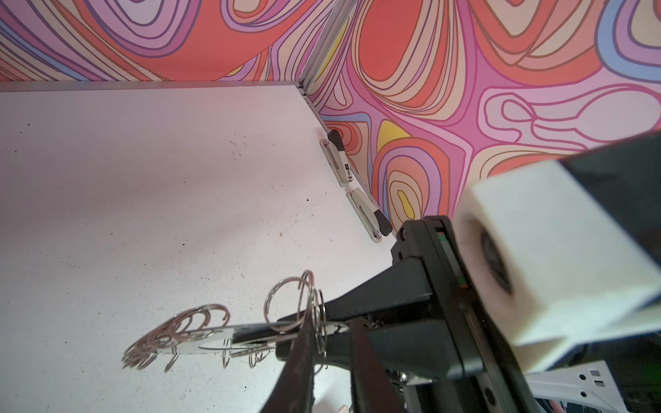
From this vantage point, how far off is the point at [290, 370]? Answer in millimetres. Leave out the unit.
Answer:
67
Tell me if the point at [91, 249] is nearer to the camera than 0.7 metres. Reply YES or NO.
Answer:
YES
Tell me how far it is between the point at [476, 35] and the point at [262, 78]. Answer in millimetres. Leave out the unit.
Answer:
559
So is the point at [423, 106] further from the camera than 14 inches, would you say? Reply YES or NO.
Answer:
YES
